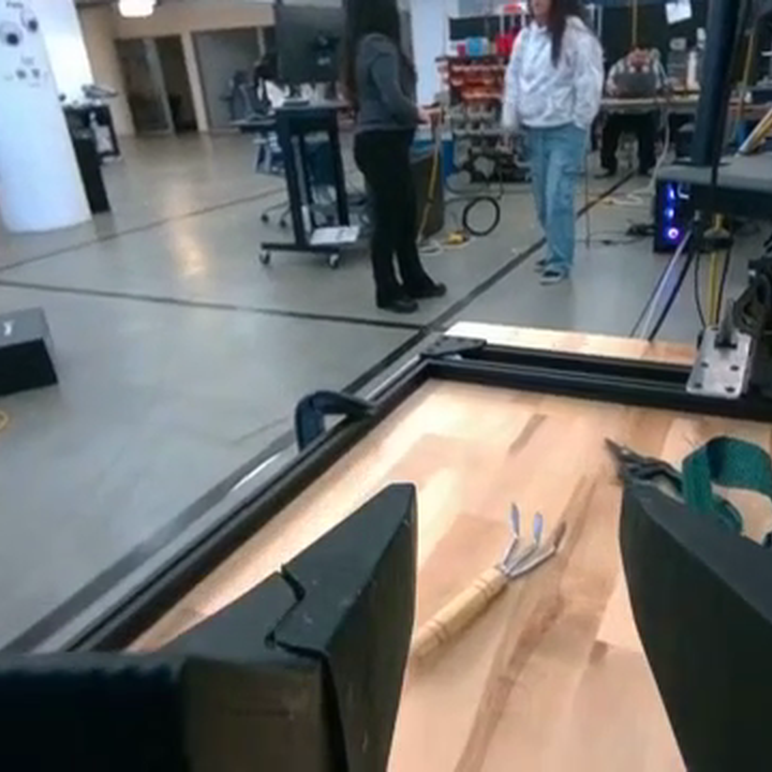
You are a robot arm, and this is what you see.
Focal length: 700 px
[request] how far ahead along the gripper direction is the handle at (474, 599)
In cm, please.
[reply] About 27.5 centimetres
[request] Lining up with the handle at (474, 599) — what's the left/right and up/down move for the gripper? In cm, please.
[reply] 0.1 centimetres left and 22.1 centimetres down
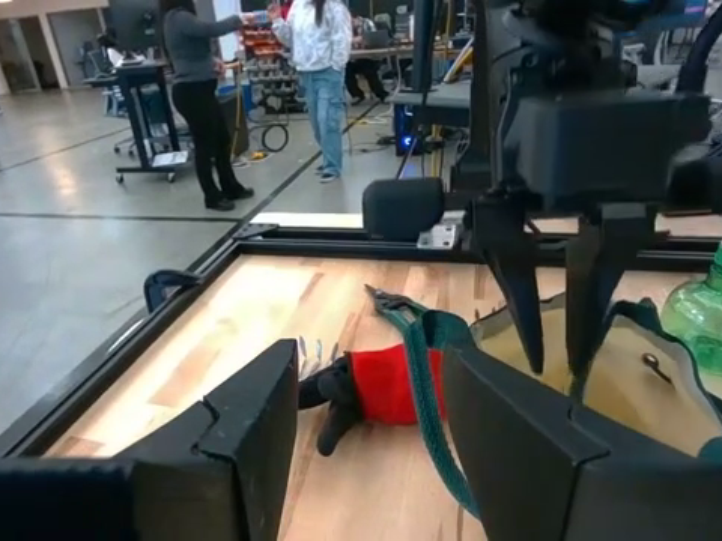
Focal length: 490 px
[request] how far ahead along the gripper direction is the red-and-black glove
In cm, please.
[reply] About 27.1 centimetres
